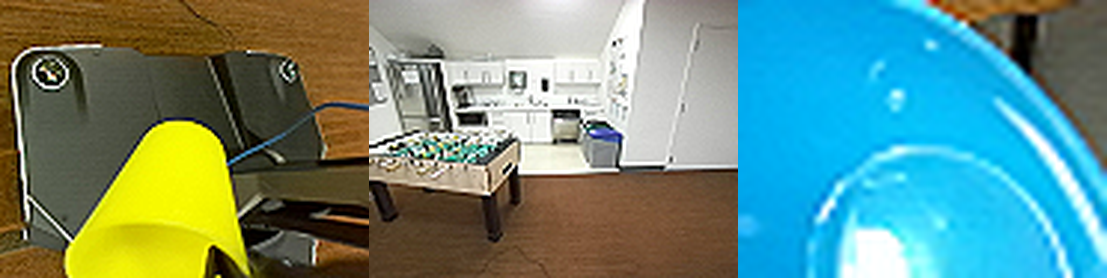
point x=922, y=225 z-depth: 195 mm
3D distance between point x=1027, y=239 and the bright blue round plastic bowl near x=825, y=225: 73 mm
measured depth of the bright blue round plastic bowl near x=825, y=225: 215 mm
